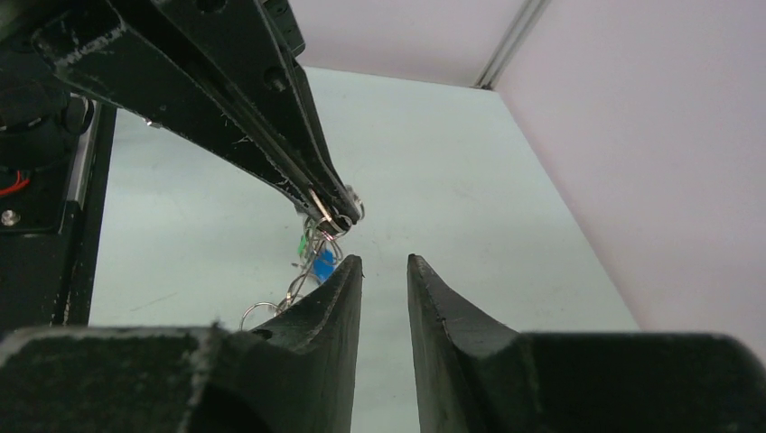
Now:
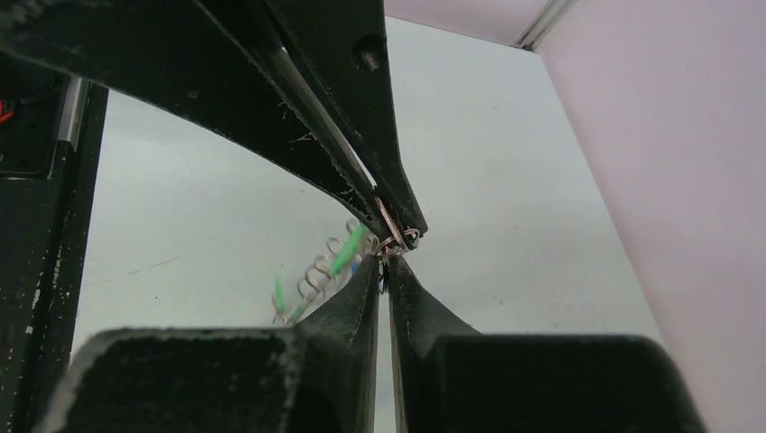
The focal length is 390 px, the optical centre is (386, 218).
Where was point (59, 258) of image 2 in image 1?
[68, 302]
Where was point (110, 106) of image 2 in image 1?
[112, 169]
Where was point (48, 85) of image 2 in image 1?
[59, 154]
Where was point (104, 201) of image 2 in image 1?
[108, 249]
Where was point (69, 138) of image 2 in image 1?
[76, 198]
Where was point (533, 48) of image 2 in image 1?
[491, 87]
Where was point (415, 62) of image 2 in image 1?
[382, 108]
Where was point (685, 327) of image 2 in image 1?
[662, 322]
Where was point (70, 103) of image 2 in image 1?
[78, 168]
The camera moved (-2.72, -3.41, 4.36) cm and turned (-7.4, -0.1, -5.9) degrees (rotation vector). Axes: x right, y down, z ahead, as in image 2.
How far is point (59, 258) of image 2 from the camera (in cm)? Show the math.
Match in image 1: (68, 302)
Lens distortion: small
With the camera's turn undone = (68, 302) rotated by (7.4, 0.1, 5.9) degrees = (69, 218)
Disparity in y = 218 − 258 = -40 px
Pixels from centre = 218 − 218 = 0 px
Depth = (focal length × move down − pixels from centre × move ahead) ÷ disparity = (390 × (-3.41) − 0 × 4.36) ÷ (-40) = (-1329.9 − 0) ÷ (-40) = -1329.9 ÷ (-40) = 33.2 cm
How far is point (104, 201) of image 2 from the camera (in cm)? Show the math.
Match in image 1: (108, 249)
Lens distortion: small
With the camera's turn undone = (108, 249) rotated by (7.4, 0.1, 5.9) degrees = (109, 170)
Disparity in y = 170 − 201 = -31 px
Pixels from centre = 170 − 218 = -48 px
Depth = (focal length × move down − pixels from centre × move ahead) ÷ disparity = (390 × (-3.41) − (-48) × 4.36) ÷ (-31) = (-1329.9 − (-209.28)) ÷ (-31) = -1120.62 ÷ (-31) = 36.1 cm
